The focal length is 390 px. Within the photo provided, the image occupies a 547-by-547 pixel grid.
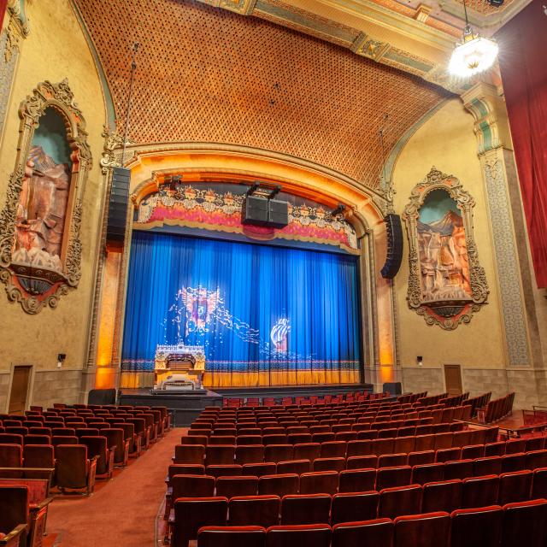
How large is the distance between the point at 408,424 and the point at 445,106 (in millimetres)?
12470

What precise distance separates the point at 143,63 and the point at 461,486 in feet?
41.1

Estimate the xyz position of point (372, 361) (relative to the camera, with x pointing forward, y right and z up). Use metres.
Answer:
(13.98, 3.55, -3.15)

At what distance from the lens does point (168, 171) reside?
1259 centimetres

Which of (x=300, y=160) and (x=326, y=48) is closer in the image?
(x=326, y=48)

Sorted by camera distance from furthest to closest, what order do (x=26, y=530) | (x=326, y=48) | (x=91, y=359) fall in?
(x=326, y=48) → (x=91, y=359) → (x=26, y=530)

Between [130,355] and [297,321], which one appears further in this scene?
[297,321]

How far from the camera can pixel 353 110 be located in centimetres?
1371

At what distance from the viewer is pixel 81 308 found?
993 centimetres

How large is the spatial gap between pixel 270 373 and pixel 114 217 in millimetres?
7557

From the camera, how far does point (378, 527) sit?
194cm

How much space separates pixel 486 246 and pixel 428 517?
11.9 m

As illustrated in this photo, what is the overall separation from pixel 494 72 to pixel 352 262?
7.97m

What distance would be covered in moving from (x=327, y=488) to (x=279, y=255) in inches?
505

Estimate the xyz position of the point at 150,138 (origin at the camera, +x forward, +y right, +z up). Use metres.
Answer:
(12.23, -3.86, 4.26)

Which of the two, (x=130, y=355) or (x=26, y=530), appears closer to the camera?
(x=26, y=530)

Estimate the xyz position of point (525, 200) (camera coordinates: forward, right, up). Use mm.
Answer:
(10922, 7070, 2053)

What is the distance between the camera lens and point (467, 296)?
12180mm

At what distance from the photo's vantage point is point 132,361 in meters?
12.3

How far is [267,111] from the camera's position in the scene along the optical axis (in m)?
13.2

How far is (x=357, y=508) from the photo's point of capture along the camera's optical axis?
93.0 inches

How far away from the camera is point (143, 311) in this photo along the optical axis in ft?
42.5

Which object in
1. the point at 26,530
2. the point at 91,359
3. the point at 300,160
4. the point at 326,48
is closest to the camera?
the point at 26,530
